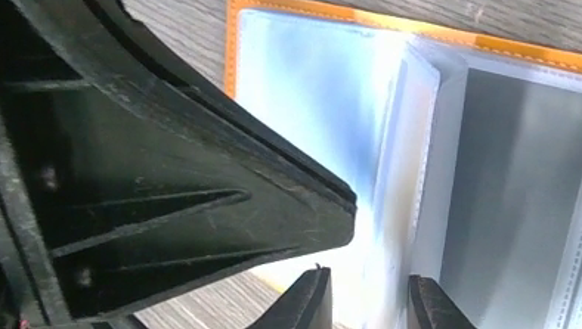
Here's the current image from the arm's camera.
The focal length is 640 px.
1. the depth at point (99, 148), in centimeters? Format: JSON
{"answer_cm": 15.1}
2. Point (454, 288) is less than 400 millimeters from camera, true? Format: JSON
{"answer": true}
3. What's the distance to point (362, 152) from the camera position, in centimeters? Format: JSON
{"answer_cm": 19.5}
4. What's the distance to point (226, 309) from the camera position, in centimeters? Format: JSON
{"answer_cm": 27.4}
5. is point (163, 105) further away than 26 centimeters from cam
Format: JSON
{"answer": false}
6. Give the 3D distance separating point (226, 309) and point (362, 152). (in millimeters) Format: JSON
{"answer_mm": 113}
